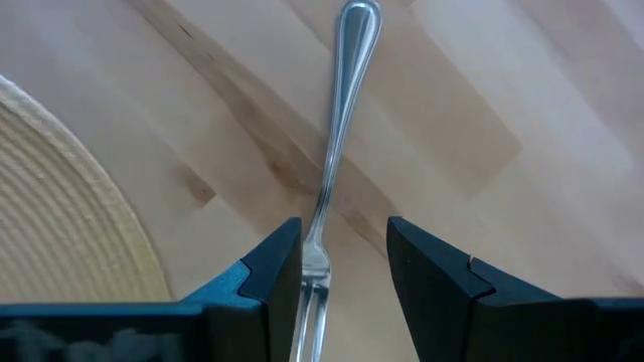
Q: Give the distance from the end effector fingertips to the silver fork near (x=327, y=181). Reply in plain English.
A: Something like 5.7 cm.
